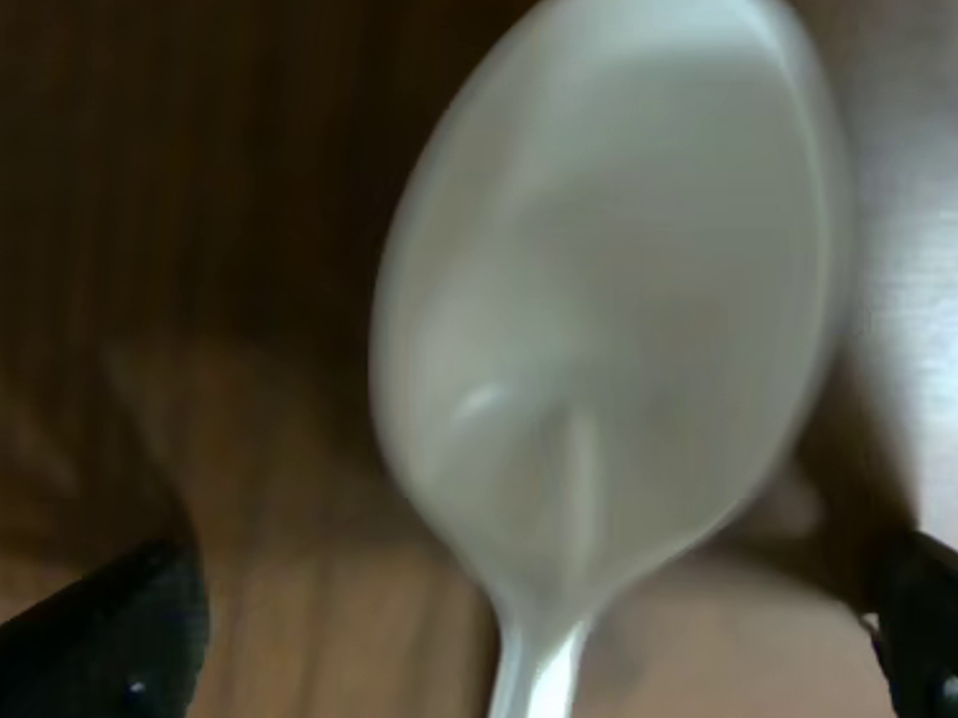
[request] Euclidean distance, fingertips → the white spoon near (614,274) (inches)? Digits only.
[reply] 1.7
